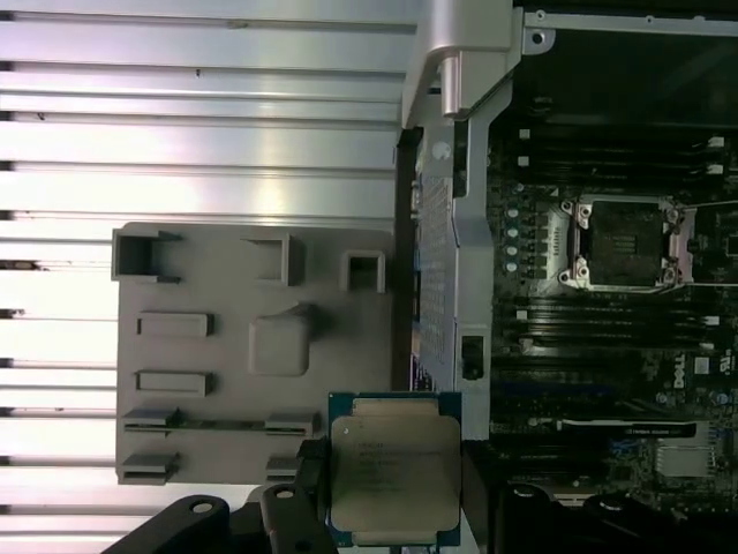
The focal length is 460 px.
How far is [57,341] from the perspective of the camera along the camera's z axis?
36.6 centimetres

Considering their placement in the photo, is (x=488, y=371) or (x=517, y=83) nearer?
(x=488, y=371)

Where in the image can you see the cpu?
[396,466]

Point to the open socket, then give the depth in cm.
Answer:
[629, 244], 35.6 cm

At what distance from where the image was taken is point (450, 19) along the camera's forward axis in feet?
0.67

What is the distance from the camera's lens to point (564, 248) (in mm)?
357

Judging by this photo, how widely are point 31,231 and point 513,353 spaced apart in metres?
0.40

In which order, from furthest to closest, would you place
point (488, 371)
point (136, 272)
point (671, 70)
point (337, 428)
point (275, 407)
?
point (275, 407)
point (136, 272)
point (671, 70)
point (488, 371)
point (337, 428)

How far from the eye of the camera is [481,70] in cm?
20.5

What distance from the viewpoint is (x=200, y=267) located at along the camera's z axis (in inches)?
14.21

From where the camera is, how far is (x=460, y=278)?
203 mm

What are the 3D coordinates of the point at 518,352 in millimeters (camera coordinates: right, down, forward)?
(117, 55, 356)

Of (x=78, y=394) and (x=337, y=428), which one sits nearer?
(x=337, y=428)

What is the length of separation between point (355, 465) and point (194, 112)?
1.067 feet

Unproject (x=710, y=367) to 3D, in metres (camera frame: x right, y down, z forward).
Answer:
(0.275, 0.068, 0.362)

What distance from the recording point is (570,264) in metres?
0.36

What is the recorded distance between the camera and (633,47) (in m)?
0.22

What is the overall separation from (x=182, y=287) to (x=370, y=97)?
215mm

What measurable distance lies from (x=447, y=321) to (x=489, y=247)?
1.62 inches
